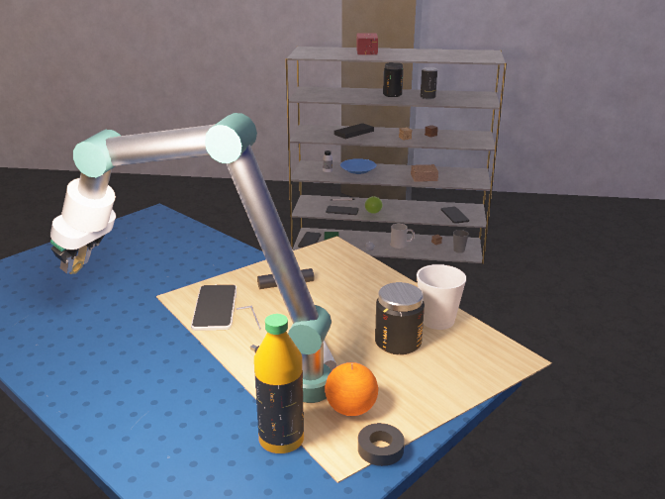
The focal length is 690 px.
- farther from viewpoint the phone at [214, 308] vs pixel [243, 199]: phone at [214, 308]
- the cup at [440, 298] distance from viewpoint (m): 1.20
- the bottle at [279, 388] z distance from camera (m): 0.91
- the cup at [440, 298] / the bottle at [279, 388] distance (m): 0.40
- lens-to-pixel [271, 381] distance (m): 0.91
